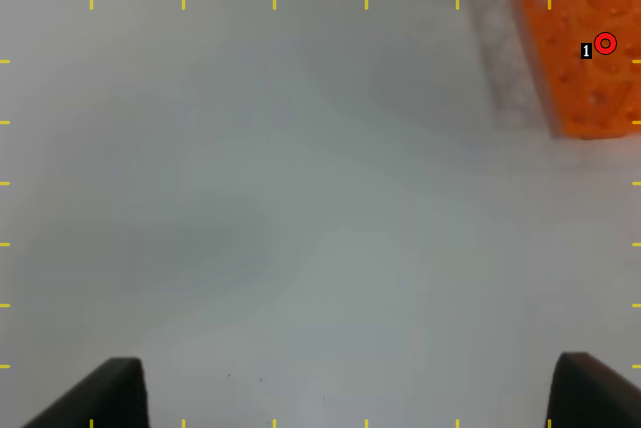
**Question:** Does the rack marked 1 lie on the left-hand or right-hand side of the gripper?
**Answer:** right

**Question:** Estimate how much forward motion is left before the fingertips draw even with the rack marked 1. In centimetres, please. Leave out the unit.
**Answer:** 32.8

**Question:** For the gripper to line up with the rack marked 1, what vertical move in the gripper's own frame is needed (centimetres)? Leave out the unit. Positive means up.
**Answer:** +2.1

